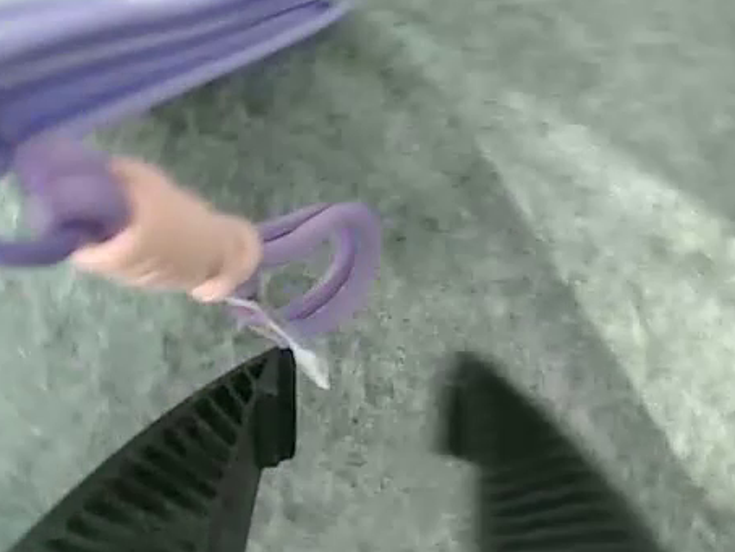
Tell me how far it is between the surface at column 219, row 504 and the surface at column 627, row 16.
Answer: 20.5 cm
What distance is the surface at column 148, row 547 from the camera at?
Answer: 8.5 cm
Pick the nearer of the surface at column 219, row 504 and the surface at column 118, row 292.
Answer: the surface at column 219, row 504
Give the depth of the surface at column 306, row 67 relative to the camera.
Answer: 24.8 cm
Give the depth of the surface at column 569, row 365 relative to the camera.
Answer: 22.5 cm
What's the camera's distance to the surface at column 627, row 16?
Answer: 23.3 cm
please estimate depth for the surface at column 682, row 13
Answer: 23.0 cm
